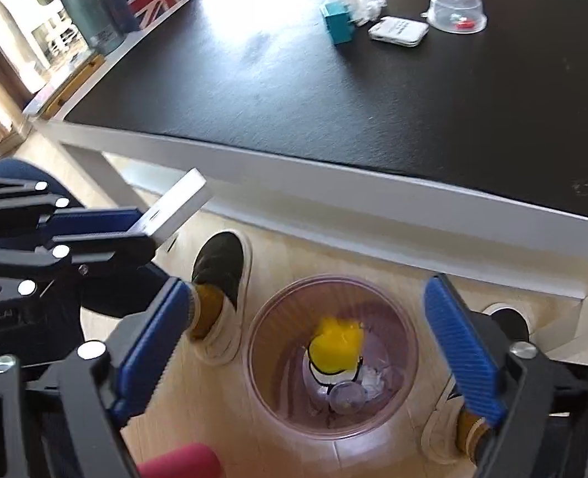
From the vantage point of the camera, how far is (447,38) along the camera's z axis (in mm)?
247

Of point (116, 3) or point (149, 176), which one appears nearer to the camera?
point (116, 3)

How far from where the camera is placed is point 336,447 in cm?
50.2

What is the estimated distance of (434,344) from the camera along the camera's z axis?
0.545 meters

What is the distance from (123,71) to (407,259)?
0.449 meters

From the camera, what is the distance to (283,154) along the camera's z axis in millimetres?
224

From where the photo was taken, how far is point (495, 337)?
0.263 feet

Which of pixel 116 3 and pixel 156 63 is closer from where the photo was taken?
pixel 156 63

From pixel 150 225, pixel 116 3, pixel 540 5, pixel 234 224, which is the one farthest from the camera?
pixel 234 224

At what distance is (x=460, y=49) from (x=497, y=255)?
0.257m

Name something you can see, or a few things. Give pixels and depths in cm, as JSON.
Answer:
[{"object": "yellow block", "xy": [337, 343], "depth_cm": 55.2}, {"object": "translucent pink bin", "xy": [333, 409], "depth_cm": 52.6}]

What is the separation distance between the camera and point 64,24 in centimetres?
193.1

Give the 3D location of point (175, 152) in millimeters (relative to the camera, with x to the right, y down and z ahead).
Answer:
(-104, -73, 279)

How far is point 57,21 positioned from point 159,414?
119.70 inches

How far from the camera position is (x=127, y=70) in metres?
0.371

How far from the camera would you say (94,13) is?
0.377 metres

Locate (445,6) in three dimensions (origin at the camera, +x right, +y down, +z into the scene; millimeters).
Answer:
(142, -211, 240)

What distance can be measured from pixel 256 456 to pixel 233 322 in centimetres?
25.8
